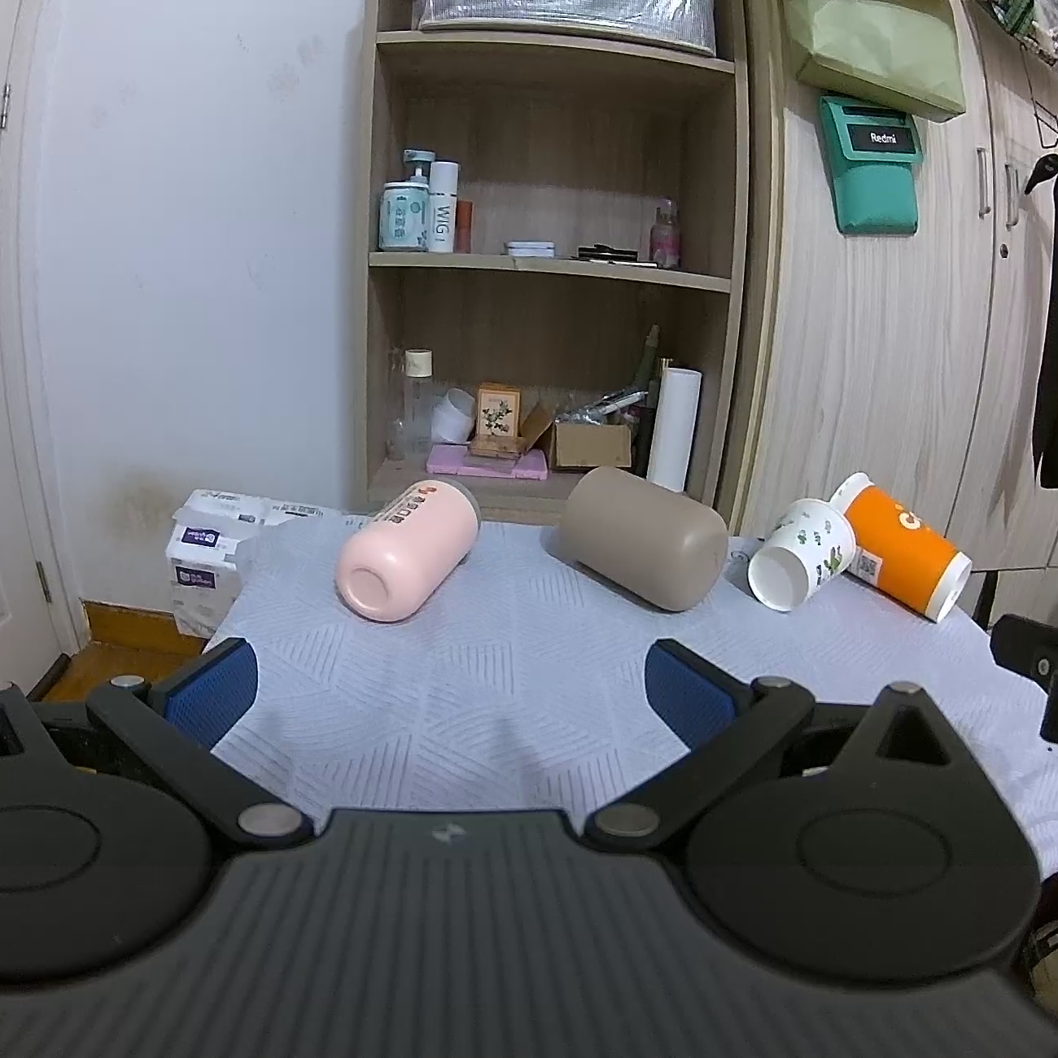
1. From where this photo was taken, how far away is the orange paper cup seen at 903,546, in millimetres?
Looks like 386 millimetres.
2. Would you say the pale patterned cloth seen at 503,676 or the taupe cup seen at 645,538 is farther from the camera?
The taupe cup lies farther out.
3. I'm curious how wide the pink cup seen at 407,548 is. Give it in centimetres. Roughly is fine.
The pink cup seen at 407,548: about 6 centimetres.
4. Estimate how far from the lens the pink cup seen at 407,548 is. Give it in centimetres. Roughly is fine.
Close to 36 centimetres.
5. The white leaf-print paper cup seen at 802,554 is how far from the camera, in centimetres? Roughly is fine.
37 centimetres, roughly.
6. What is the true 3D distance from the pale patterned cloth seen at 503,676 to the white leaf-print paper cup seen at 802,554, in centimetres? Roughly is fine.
approx 23 centimetres
